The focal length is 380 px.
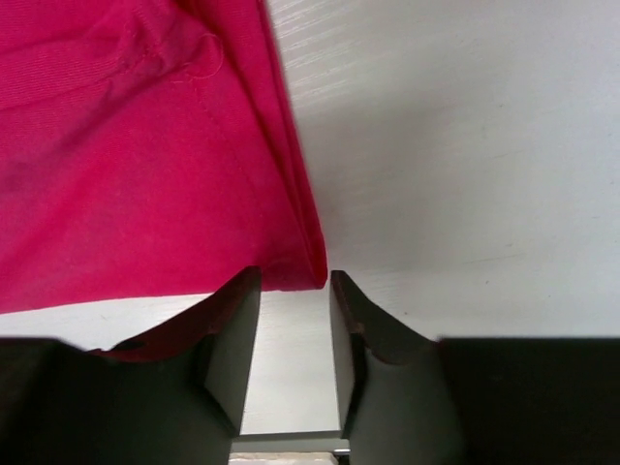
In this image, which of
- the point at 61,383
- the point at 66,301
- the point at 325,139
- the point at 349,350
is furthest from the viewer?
the point at 66,301

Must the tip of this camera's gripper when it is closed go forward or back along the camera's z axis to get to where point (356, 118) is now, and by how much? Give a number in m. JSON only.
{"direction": "back", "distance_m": 0.025}

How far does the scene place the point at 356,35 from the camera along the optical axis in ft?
0.35

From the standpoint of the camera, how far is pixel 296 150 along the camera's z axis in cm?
13.2

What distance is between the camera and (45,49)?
0.11 m

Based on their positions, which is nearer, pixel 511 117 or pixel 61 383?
pixel 61 383

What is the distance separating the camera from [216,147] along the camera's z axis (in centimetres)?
13.1

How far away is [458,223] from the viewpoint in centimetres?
15.0

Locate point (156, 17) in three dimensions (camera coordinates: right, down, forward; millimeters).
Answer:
(-43, -62, 105)

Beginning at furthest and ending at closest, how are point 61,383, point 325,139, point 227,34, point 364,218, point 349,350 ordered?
point 364,218
point 325,139
point 227,34
point 349,350
point 61,383

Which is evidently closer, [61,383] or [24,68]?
[61,383]

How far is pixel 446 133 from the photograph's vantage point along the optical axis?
0.411 feet

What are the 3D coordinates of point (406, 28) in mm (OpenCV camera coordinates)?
(27, -59, 106)

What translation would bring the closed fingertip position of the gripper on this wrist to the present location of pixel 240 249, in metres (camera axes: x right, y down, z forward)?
(-0.023, -0.012, 0.011)

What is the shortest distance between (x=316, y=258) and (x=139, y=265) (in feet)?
0.27

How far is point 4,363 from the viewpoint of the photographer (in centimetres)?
3.3

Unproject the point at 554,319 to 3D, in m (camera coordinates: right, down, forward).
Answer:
(0.120, 0.040, 0.184)

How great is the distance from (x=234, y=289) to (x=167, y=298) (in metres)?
0.09

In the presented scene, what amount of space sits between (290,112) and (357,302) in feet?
0.21

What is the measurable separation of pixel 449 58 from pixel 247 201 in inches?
3.26

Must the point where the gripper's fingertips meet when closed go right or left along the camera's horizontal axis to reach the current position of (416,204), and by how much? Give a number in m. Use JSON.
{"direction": "right", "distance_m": 0.047}

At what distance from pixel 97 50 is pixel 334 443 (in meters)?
0.31

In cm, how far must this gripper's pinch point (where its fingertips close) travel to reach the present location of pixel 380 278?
4.5

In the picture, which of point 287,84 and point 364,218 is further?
point 364,218

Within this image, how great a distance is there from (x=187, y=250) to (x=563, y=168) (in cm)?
14.8

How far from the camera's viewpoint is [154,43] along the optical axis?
0.359ft

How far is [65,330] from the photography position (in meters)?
0.22
